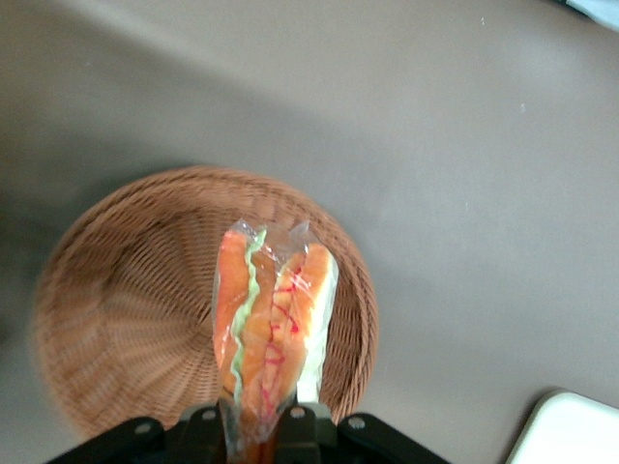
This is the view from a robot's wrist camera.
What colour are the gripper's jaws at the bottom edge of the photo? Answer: Black
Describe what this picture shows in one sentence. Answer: A black gripper is at a clear-wrapped item that looks like a hot dog or filled sandwich, over a round brown woven basket on a plain grey surface, with part of a pale object at the lower right.
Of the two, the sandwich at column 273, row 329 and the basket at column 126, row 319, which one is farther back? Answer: The basket.
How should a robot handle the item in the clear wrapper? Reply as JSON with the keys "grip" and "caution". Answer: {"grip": "gentle, with light even pressure", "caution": "avoid squashing the item or tearing the clear wrapper"}
